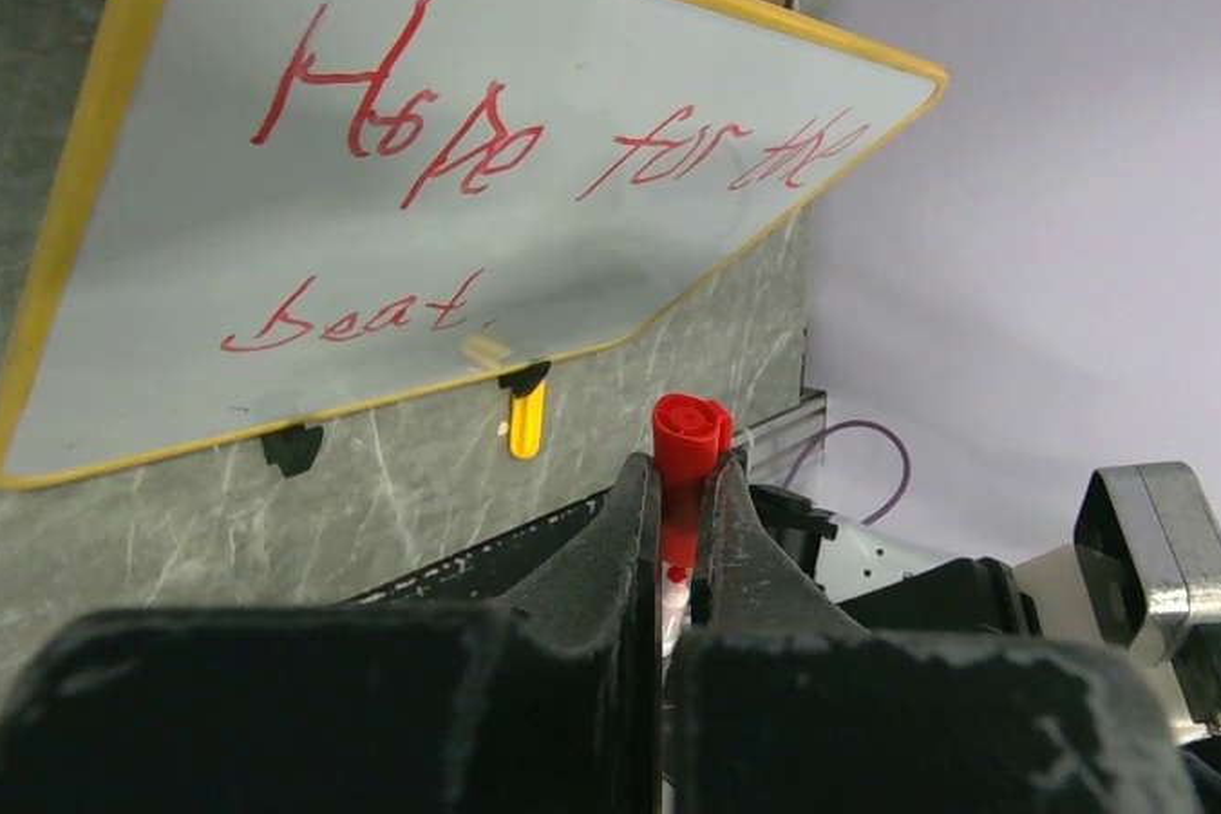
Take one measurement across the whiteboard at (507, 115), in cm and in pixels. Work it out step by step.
Physical size ~ 24.0 cm
Endpoints: (46, 227), (844, 34)
Apparent size = sqrt((844 - 46)**2 + (227 - 34)**2) = 821 px
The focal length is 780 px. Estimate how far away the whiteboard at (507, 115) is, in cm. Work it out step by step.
Distance = focal length * physical size / apparent size = 780 * 24.0 / 821 = 22.8 cm
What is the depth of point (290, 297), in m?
0.256
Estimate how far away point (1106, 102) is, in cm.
70.0
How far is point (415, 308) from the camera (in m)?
0.316
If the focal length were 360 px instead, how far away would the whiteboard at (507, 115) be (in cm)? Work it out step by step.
Distance = focal length * physical size / apparent size = 360 * 24.0 / 821 = 10.5 cm
